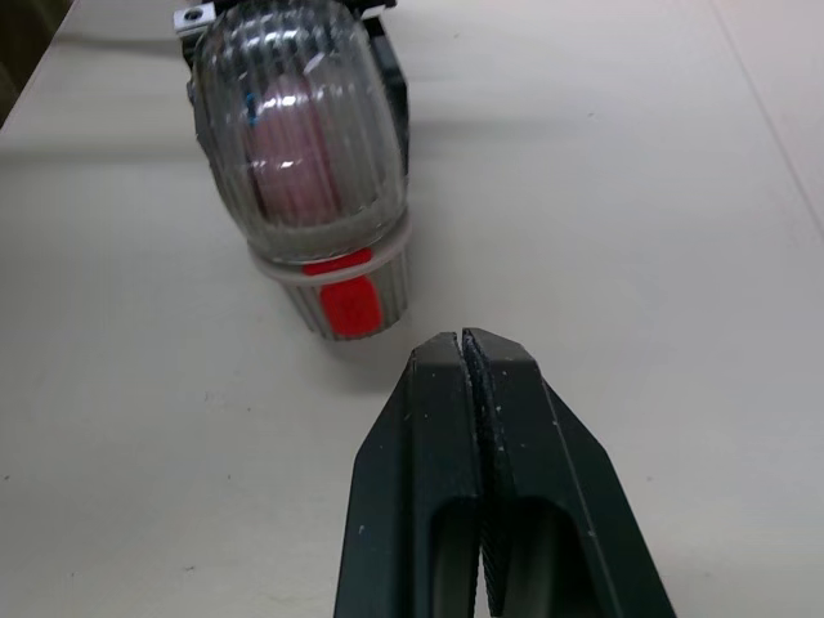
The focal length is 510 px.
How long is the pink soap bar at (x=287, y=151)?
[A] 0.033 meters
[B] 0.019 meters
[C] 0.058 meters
[A] 0.033 meters
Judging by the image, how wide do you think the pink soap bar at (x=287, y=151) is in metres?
0.018 meters.
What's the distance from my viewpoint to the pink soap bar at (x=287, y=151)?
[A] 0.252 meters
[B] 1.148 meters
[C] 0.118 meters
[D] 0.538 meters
[C] 0.118 meters
